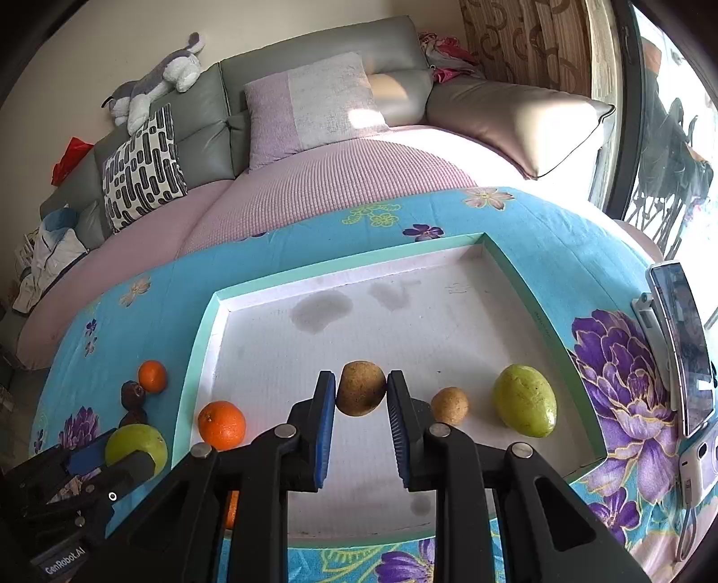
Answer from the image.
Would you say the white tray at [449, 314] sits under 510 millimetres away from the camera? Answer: yep
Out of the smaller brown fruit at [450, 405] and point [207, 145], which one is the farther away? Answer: point [207, 145]
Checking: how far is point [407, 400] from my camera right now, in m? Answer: 0.098 metres
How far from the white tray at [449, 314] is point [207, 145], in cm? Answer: 103.1 centimetres
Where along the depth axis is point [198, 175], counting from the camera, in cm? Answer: 79.7 centimetres
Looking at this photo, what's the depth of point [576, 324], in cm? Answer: 18.8 centimetres
